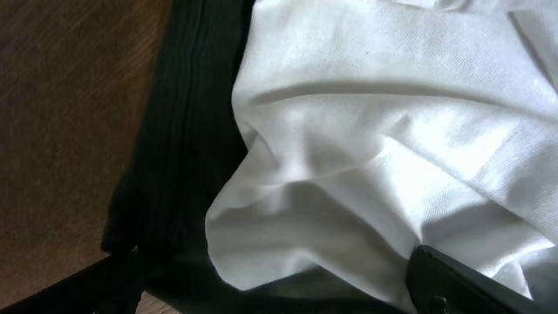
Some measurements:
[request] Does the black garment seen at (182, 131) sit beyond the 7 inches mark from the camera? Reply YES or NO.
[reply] NO
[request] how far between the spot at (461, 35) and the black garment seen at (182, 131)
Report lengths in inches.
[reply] 3.7
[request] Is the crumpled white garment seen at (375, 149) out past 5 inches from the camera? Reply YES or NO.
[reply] NO
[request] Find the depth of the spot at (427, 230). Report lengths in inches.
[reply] 3.6
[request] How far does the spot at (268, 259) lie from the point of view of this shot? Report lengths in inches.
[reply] 3.7
